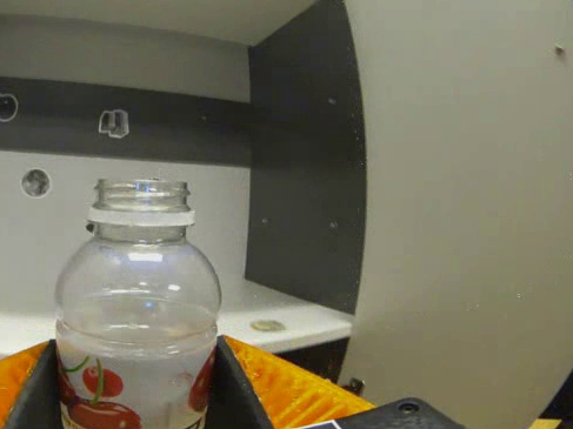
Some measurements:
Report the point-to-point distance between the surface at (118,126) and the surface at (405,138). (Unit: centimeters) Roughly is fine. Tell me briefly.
The distance separating the surface at (118,126) and the surface at (405,138) is roughly 37 cm.
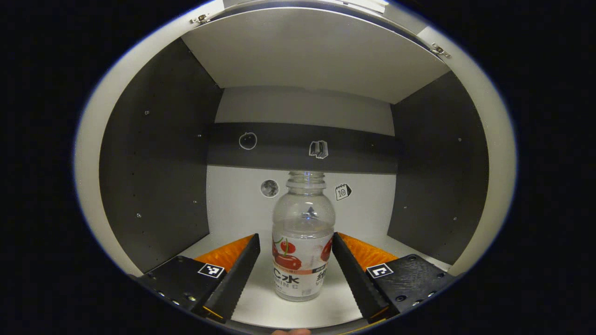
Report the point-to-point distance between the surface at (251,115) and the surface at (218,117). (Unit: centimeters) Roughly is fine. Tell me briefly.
The distance separating the surface at (251,115) and the surface at (218,117) is roughly 9 cm.
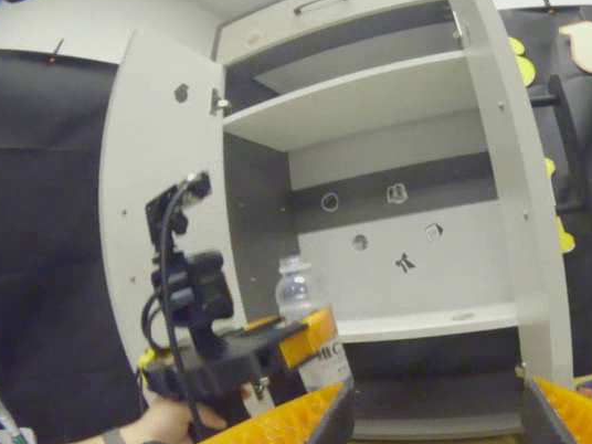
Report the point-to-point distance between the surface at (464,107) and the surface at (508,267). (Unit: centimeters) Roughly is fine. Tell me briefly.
The distance separating the surface at (464,107) and the surface at (508,267) is roughly 42 cm.
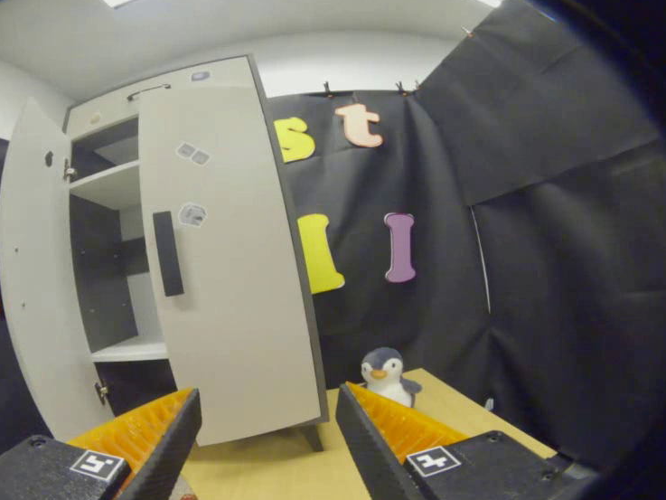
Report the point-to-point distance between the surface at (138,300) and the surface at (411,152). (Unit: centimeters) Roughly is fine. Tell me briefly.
The distance separating the surface at (138,300) and the surface at (411,152) is roughly 121 cm.
